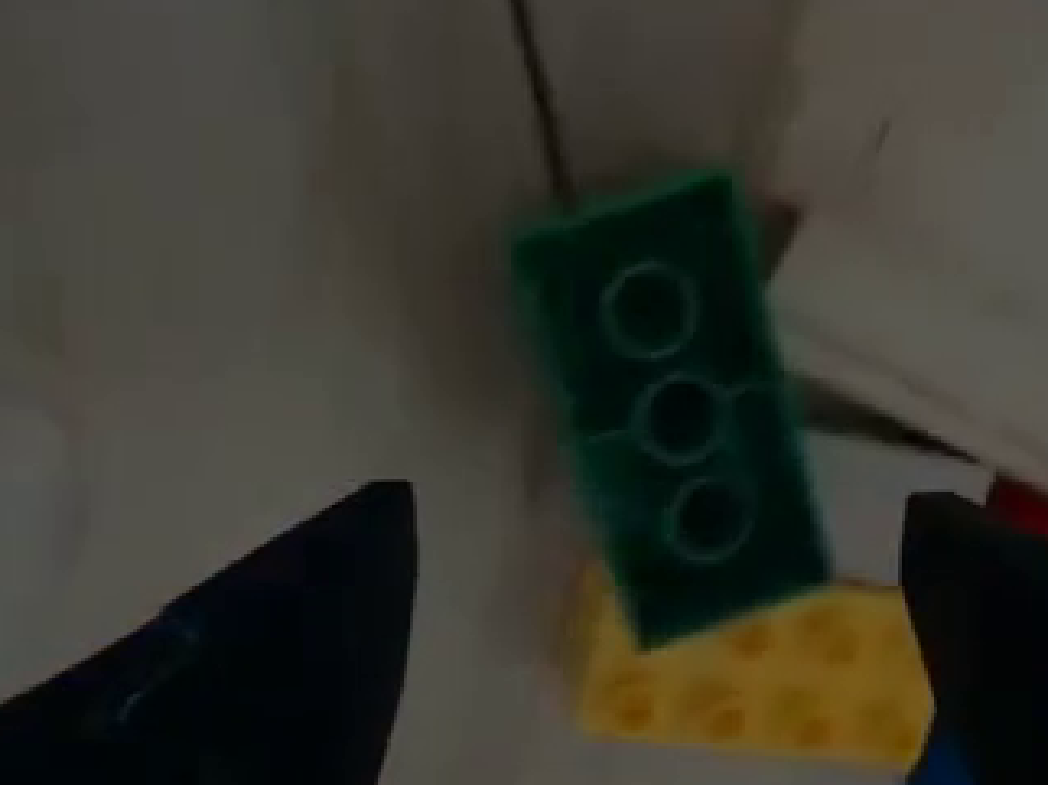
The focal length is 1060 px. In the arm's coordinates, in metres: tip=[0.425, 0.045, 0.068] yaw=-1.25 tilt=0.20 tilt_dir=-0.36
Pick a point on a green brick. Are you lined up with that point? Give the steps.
Green brick: pixel (668, 405)
Spot straight below the gripper: (614, 421)
Gap right in the picture ≈ 0.008 m
Gap up in the picture ≈ 0.003 m
Picture right, in the arm's axes = (cos(yaw), sin(yaw)) = (cos(-1.25), sin(-1.25)) = (0.315, -0.949)
Picture up, in the arm's axes = (-sin(yaw), cos(yaw)) = (0.949, 0.315)
Move = gap right × picture right + gap up × picture up = 0.008 × (0.315, -0.949) + 0.003 × (0.949, 0.315) = (0.005, -0.007) m
Target = tip + move = (0.425, 0.045) + (0.005, -0.007) = (0.430, 0.038) m
Distance to move = √(0.005² + (-0.007)²) = 0.009 m
Lined up (within 0.02 m)? 0.009 < 0.02, so yes
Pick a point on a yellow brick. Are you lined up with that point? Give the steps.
Yellow brick: pixel (776, 675)
Spot straight below the gripper: (614, 421)
Gap right in the picture ≈ 0.032 m
Gap up in the picture ≈ -0.051 m
Picture right, in the arm's axes = (cos(yaw), sin(yaw)) = (cos(-1.25), sin(-1.25)) = (0.315, -0.949)
Picture up, in the arm's axes = (-sin(yaw), cos(yaw)) = (0.949, 0.315)
Move = gap right × picture right + gap up × picture up = 0.032 × (0.315, -0.949) + (-0.051) × (0.949, 0.315) = (-0.038, -0.046) m
Target = tip + move = (0.425, 0.045) + (-0.038, -0.046) = (0.387, -0.001) m
Distance to move = √((-0.038)² + (-0.046)²) = 0.060 m
Lined up (within 0.02 m)? 0.060 ≥ 0.02, so no
